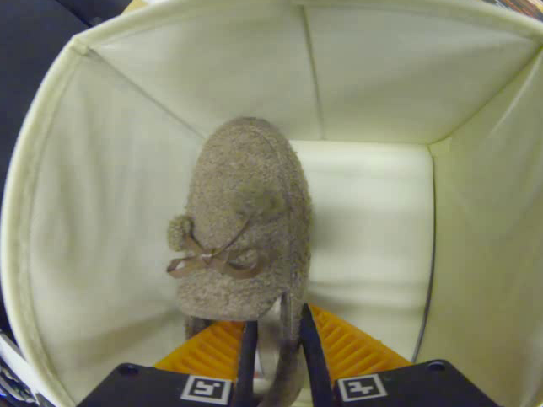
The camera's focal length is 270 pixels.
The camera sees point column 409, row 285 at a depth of 17.4 cm.
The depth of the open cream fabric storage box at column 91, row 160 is 10.7 cm.
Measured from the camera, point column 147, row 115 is 14.3 cm away.
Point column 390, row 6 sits 6.1 cm from the camera.
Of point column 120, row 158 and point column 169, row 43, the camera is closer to point column 169, row 43.
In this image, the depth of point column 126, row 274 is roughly 13.5 cm.
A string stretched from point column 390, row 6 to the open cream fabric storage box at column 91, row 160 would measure 14.4 cm.
